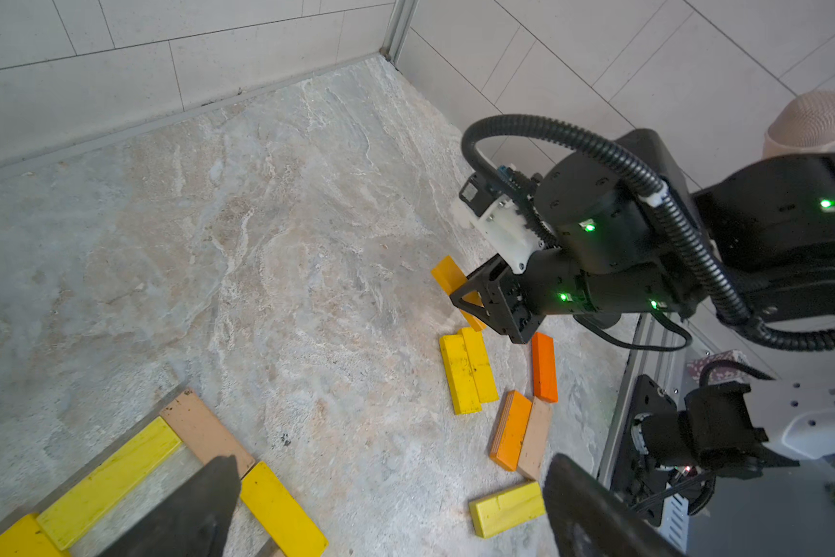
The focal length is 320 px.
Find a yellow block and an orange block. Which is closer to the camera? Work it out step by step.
Yellow block: at (94, 495), depth ~ 24.0 cm
Orange block: at (544, 353), depth ~ 46.2 cm
Compare the depths: 24.0 < 46.2
Closer to the camera: yellow block
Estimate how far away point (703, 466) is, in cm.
39.0
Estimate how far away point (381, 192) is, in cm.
49.6
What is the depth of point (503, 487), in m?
0.37
